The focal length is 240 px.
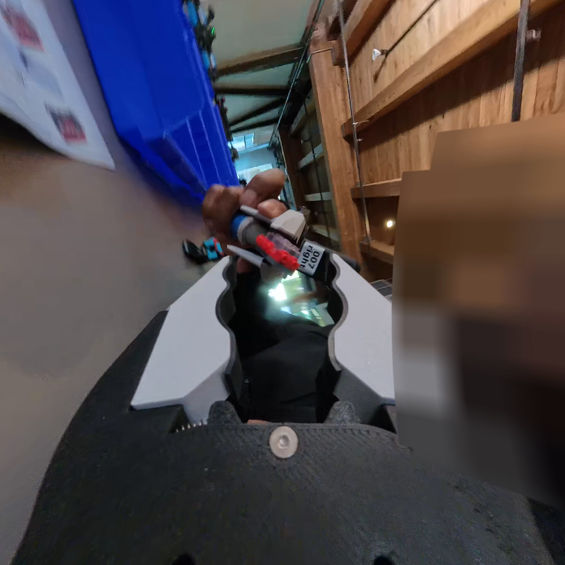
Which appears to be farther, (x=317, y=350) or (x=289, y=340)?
(x=289, y=340)

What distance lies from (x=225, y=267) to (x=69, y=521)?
0.092 meters

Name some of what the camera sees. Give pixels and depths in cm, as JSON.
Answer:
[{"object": "printed instruction sheet", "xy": [40, 91], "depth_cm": 16.9}, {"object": "blue bin", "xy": [147, 86], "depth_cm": 25.4}, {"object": "assembly", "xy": [277, 253], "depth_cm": 15.4}]

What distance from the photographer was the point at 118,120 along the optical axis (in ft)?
0.850

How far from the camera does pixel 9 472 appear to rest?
0.317 ft

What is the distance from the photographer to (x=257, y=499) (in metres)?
0.043

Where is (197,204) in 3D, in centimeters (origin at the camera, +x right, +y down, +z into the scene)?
(-20.5, -18.9, 57.1)

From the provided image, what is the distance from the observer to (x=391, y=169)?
4048 millimetres

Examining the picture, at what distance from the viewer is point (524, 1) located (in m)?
1.428

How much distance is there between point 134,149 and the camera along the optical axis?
303 millimetres

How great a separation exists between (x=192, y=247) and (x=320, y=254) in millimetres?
217

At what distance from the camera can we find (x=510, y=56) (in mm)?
2041

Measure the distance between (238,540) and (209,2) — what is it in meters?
5.101

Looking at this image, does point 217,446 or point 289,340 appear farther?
point 289,340

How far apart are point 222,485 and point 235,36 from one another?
5.790 meters

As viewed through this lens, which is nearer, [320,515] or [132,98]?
[320,515]

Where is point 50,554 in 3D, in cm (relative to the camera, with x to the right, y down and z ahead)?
(-3.9, 4.6, 4.0)

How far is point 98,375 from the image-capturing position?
0.152 m
